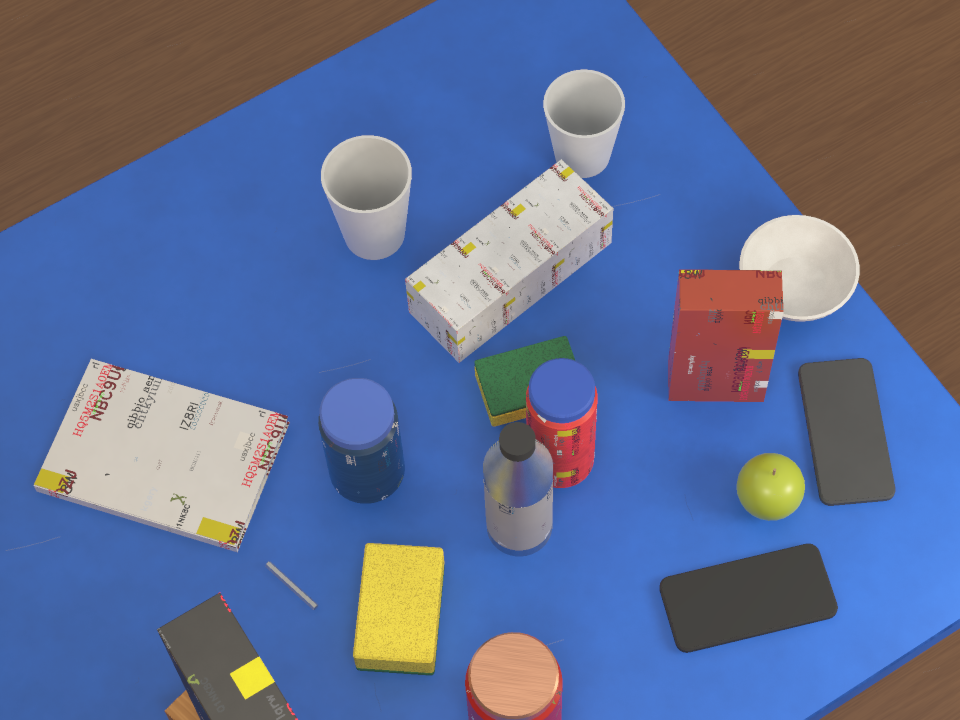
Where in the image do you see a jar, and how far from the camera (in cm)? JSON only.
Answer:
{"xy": [514, 680], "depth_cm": 172.3}

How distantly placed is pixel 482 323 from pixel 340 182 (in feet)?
0.637

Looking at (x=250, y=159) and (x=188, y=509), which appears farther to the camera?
(x=250, y=159)

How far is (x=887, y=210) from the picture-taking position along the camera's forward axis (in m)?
2.848

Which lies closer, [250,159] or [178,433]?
[178,433]

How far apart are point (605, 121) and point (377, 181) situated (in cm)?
23.1

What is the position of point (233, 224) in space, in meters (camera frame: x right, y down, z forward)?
(-0.239, -0.131, 2.055)

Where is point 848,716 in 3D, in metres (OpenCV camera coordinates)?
(0.441, 0.426, 2.537)

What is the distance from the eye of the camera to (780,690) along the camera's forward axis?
183.2 cm

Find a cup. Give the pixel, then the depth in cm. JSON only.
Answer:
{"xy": [369, 186], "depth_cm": 202.7}

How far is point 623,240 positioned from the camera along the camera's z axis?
6.680ft

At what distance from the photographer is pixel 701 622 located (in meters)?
1.853

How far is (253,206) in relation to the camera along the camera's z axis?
206.4cm

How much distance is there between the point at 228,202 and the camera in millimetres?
2066

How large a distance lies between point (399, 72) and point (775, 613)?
2.203 feet

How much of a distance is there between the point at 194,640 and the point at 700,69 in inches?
64.76

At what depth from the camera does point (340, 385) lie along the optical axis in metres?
1.828

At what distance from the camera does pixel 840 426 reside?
6.344 feet
